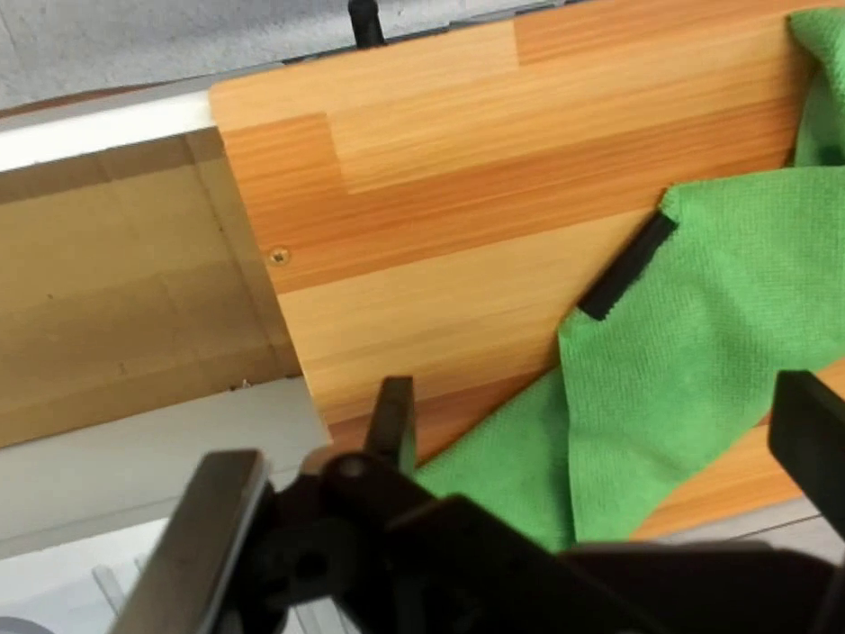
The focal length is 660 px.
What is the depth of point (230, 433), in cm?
34.4
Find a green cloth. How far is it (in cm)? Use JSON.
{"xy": [795, 258], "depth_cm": 26.0}
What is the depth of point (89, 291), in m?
0.334
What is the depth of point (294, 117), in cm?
22.8
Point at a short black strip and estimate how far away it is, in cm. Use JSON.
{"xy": [634, 258], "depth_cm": 25.8}
